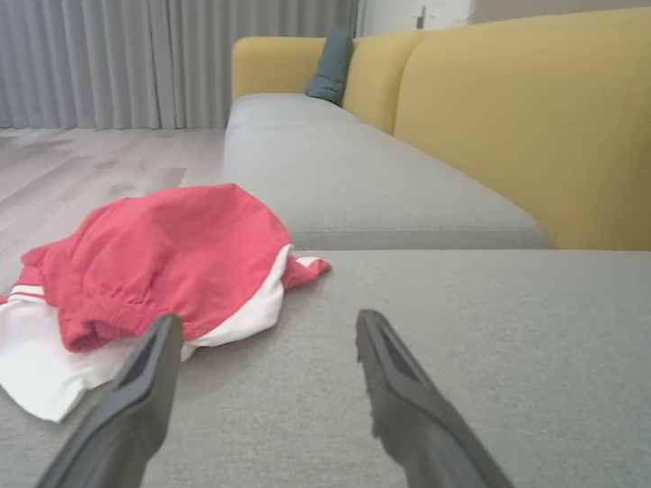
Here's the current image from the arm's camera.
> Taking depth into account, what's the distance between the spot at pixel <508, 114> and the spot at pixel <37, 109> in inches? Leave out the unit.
148.2
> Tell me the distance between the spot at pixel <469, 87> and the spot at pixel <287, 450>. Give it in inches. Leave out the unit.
44.8
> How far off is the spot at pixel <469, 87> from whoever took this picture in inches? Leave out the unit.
46.8
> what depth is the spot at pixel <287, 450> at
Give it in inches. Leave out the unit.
9.6
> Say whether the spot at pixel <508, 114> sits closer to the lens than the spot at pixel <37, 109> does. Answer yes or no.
Yes.
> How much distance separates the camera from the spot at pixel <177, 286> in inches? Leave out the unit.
12.0
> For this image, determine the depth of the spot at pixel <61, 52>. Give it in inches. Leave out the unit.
130.5
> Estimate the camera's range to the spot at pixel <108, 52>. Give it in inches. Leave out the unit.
132.8
